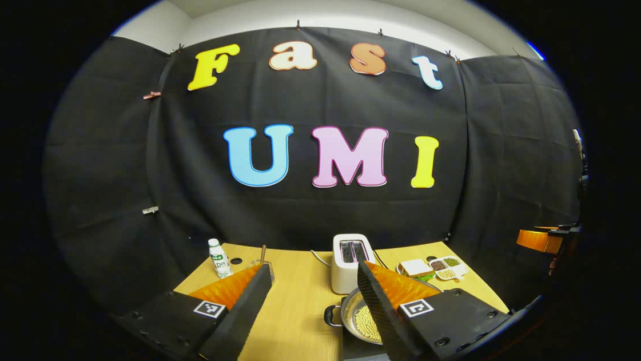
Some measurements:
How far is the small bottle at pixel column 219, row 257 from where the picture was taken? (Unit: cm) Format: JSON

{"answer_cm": 51.8}

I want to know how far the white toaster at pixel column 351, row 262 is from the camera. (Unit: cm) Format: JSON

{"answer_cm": 51.5}

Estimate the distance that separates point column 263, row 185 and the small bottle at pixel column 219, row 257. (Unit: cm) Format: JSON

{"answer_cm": 42.3}

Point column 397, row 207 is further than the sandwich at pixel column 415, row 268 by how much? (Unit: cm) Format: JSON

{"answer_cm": 34.7}

